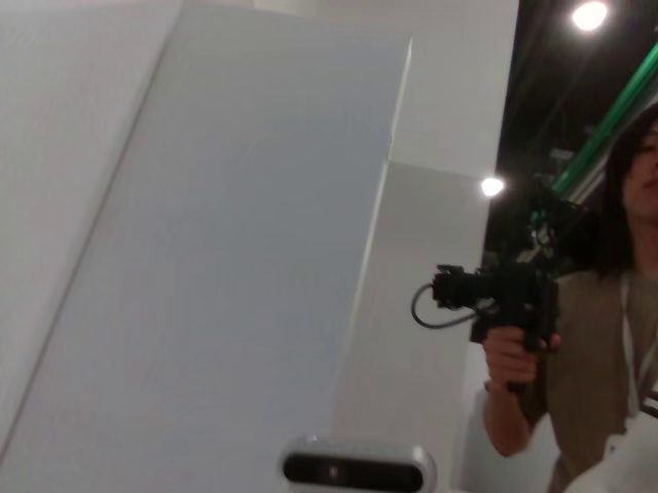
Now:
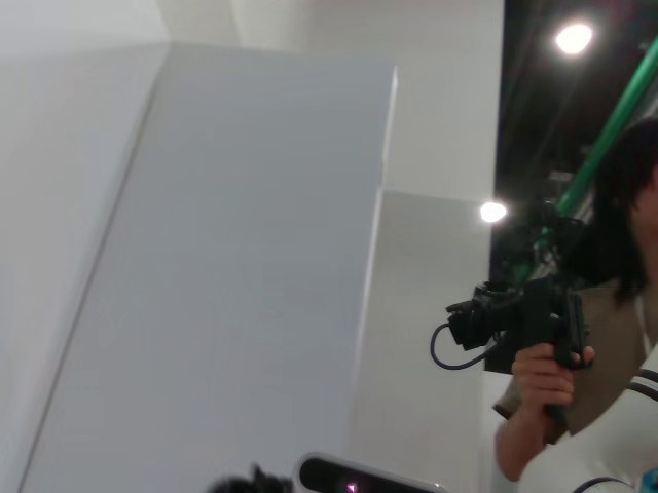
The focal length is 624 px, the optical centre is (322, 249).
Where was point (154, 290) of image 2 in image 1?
[155, 251]
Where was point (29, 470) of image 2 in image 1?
[24, 421]
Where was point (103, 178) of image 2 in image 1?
[109, 135]
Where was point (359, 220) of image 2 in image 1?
[363, 195]
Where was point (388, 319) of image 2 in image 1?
[381, 289]
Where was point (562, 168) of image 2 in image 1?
[564, 147]
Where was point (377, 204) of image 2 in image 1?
[383, 180]
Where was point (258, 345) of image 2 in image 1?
[256, 313]
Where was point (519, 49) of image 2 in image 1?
[533, 22]
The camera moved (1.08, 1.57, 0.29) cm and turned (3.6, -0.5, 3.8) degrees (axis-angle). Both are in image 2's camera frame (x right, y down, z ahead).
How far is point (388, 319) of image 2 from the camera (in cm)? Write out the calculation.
Same point in image 1: (381, 289)
Lens distortion: small
With the camera's turn undone = (381, 289) rotated by (-3.6, 0.5, -3.8) degrees = (391, 324)
Disparity in y = 324 - 319 = 5 px, too small to triangulate
Depth ≈ 183.0 cm
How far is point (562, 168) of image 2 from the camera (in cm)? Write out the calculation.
Same point in image 1: (564, 147)
Lens distortion: small
With the camera's turn undone = (564, 147) rotated by (-3.6, 0.5, -3.8) degrees = (562, 171)
Disparity in y = 171 - 168 = 3 px, too small to triangulate
Depth ≈ 469.6 cm
